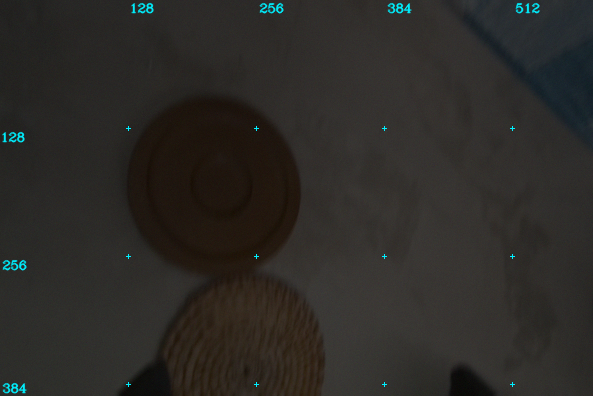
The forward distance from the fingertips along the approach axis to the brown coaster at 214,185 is 139 mm.
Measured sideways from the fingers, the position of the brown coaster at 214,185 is 58 mm left.
